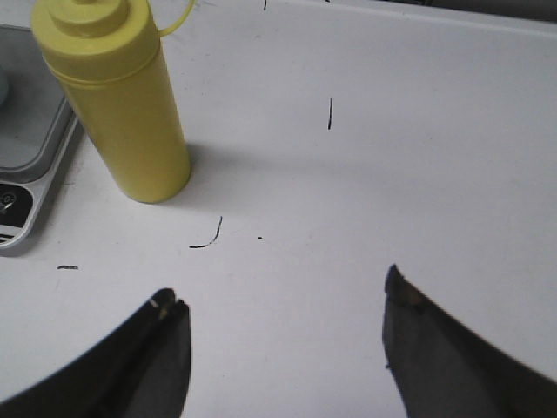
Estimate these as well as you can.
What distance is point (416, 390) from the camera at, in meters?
0.093 meters
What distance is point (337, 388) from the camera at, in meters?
0.304 meters
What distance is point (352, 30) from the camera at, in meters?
0.471 meters
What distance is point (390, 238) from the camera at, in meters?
0.361 meters
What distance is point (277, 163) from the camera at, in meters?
0.388 meters
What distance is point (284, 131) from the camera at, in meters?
0.405 meters
